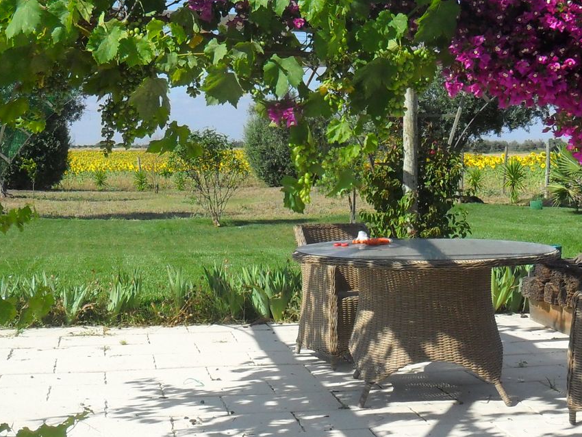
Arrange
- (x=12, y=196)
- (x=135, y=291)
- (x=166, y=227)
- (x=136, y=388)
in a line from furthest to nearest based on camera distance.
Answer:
(x=12, y=196)
(x=166, y=227)
(x=135, y=291)
(x=136, y=388)

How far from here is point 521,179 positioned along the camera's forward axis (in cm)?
2096

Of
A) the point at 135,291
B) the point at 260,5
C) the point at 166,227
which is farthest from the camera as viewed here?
the point at 166,227

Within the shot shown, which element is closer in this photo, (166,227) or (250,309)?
(250,309)

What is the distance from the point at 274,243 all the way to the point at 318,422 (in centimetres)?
878

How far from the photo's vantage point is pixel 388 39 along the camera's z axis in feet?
8.74

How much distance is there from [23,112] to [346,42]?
99cm

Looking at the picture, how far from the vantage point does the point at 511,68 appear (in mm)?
2860

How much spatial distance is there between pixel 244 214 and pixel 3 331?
10994 mm

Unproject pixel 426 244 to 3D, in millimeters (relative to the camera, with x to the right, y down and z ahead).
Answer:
(785, 149, 5137)

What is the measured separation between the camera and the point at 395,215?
714 centimetres

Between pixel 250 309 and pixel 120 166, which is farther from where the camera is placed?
pixel 120 166

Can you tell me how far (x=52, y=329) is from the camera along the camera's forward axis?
6.83 metres

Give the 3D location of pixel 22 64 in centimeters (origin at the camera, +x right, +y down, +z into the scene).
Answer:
(-73, -42, 241)

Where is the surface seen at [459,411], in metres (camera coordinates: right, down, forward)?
(0.88, 1.00, 4.68)

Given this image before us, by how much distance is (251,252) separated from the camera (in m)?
12.0

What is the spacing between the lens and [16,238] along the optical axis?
15064mm

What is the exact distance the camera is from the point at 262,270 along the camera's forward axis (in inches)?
307

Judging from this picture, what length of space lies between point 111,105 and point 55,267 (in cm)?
830

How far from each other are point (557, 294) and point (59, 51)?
469 centimetres

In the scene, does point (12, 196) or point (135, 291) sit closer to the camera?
point (135, 291)

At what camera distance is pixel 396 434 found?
4.30 metres

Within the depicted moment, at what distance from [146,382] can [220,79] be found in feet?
10.6
